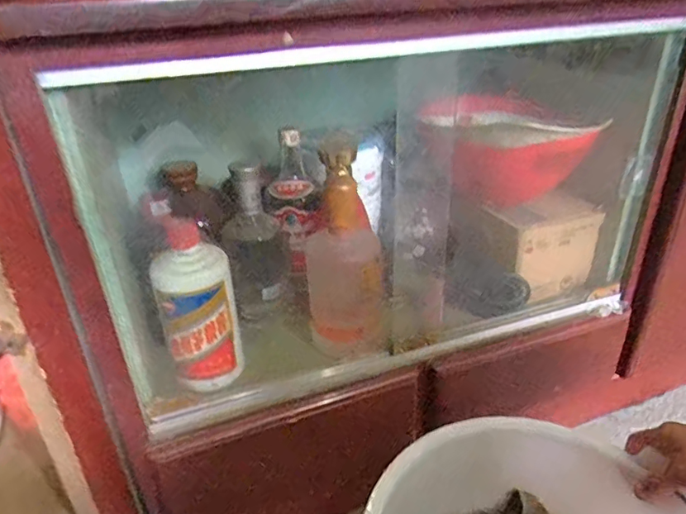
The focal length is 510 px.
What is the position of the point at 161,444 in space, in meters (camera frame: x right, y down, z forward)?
(-0.177, 0.183, 0.498)

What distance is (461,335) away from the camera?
0.615 meters

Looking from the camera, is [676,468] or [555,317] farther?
[555,317]

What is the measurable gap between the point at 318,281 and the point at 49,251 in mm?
275

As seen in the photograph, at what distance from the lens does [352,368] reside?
558 mm

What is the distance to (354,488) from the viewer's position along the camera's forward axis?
0.650m

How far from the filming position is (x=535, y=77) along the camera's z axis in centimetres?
62.0

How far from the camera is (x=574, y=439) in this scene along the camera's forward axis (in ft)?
1.679

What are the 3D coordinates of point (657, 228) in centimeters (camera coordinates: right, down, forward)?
(52.7, -4.8, 85.6)

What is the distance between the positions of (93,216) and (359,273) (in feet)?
0.891

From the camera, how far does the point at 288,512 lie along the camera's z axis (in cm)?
64.3

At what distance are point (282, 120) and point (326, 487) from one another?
1.687ft

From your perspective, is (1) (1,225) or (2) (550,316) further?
(2) (550,316)

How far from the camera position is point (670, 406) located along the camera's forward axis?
0.828 meters

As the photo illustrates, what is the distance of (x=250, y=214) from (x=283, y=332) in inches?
6.18

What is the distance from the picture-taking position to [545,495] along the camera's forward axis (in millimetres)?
527

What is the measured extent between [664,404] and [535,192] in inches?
17.80

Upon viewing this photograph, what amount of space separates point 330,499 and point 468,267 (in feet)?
1.143

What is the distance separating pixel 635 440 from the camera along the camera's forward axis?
0.496 m

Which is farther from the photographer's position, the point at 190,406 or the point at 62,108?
the point at 190,406

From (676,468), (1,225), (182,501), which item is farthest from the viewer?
(182,501)

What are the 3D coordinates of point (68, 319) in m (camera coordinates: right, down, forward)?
(-0.221, 0.050, 0.411)

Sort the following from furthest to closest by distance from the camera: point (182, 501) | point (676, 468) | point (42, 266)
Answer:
point (182, 501) → point (676, 468) → point (42, 266)
